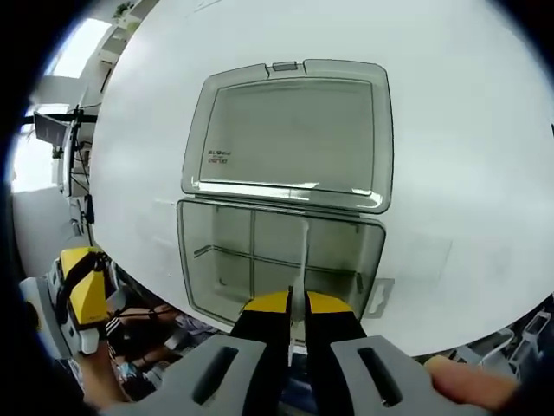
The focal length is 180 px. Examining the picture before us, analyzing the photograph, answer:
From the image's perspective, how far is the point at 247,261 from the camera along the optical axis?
180 mm

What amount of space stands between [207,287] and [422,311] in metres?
0.247

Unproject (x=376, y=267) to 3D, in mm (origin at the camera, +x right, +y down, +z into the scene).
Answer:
(56, 37, 107)

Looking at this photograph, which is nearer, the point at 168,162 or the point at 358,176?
the point at 358,176

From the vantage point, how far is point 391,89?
12.2 cm

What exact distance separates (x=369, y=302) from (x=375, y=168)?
9.7 cm

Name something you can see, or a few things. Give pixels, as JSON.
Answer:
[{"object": "clear grey compartment box", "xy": [197, 251]}, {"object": "thin clear divider", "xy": [304, 256]}]

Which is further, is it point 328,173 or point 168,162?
point 168,162

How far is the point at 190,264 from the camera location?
0.510 ft

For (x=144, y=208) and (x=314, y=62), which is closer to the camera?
(x=314, y=62)

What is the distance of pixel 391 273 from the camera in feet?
0.485

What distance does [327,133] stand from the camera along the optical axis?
128 millimetres

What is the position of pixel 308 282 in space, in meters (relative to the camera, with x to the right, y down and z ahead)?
(0.017, 0.068, 0.168)

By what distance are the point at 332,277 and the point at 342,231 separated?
0.046 metres

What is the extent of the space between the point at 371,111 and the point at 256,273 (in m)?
0.182

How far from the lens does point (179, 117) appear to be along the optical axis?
179 mm

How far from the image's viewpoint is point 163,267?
0.223 m

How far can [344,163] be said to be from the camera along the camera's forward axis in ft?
0.412
